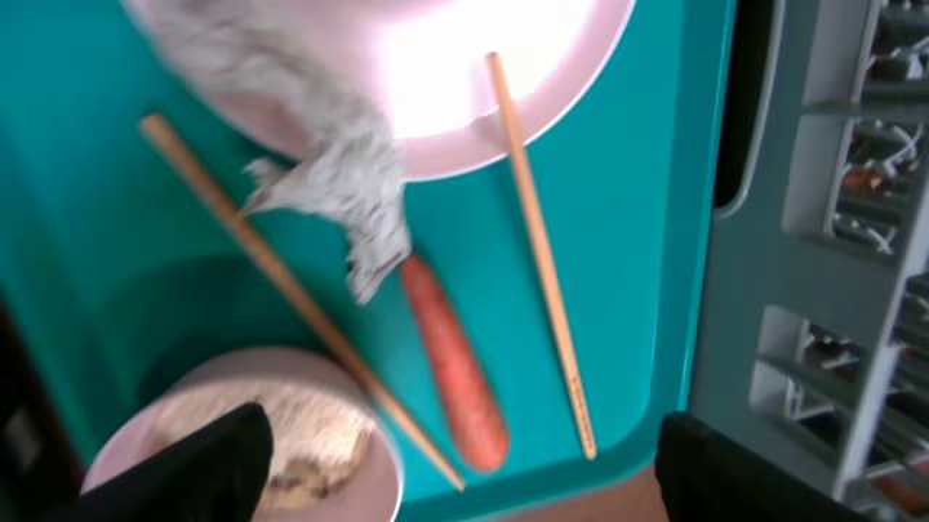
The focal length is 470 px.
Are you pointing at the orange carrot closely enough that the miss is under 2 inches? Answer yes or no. No.
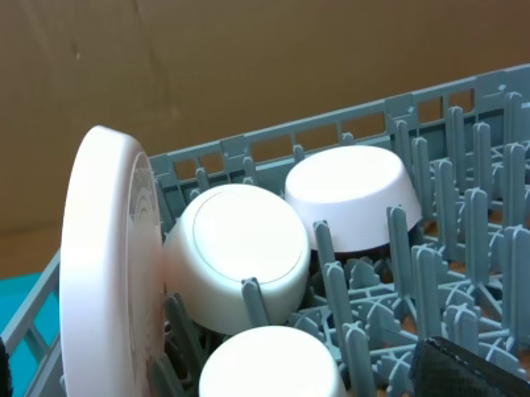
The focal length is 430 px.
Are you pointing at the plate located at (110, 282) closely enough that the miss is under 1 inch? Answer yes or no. No.
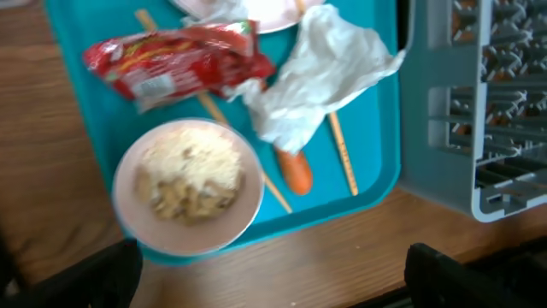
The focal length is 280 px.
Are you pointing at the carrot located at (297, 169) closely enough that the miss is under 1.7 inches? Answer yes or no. No.
